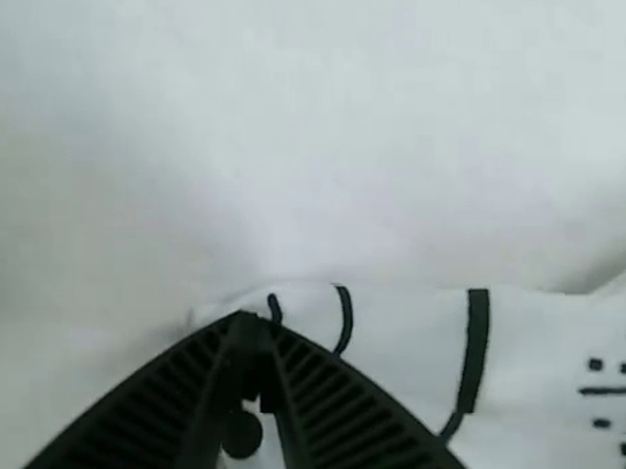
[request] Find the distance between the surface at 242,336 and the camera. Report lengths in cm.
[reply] About 12 cm.
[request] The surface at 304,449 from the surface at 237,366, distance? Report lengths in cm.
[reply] About 3 cm.
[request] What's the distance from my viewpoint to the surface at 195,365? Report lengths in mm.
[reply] About 110 mm.
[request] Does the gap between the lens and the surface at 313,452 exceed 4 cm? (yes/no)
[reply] Yes.
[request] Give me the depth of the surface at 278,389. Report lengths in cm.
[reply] About 11 cm.
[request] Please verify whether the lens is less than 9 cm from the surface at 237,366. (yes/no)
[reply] No.
